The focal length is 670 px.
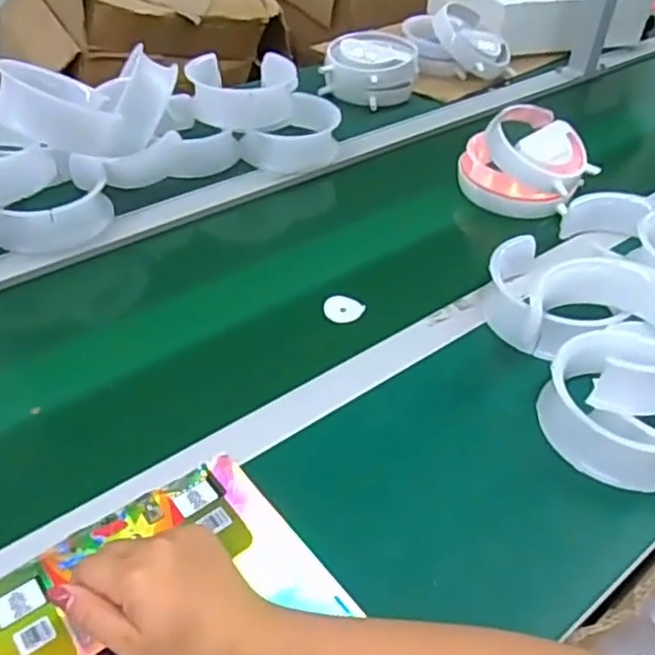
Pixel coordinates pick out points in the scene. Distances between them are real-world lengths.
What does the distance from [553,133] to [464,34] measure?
0.361m

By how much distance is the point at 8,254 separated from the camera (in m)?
0.720

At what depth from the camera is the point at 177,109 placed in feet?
2.832

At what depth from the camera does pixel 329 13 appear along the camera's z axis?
2009mm

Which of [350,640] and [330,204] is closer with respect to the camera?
[350,640]

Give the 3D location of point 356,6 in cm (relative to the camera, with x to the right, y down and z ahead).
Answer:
(8.6, -95.4, 200.1)

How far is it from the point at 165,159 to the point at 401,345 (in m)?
0.414

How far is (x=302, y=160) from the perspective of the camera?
910mm

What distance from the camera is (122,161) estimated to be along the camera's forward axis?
2.666ft

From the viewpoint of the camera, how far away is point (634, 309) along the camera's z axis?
621 mm

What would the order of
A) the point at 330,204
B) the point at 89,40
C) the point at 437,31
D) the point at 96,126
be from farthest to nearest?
the point at 89,40
the point at 437,31
the point at 330,204
the point at 96,126

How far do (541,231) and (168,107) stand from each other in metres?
0.497

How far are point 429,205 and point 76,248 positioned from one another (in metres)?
0.480

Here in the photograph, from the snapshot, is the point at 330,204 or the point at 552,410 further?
the point at 330,204

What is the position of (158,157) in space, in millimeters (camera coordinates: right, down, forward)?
(-212, -214, 846)

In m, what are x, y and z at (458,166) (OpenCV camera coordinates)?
(0.175, -0.216, 0.901)

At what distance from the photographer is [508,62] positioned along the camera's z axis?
45.90 inches

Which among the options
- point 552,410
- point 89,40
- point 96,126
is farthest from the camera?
point 89,40

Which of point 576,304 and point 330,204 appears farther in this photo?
point 330,204

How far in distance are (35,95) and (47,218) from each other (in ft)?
0.437

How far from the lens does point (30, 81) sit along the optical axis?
744 mm

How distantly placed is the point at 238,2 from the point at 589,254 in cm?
140.9

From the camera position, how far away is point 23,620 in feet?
1.450
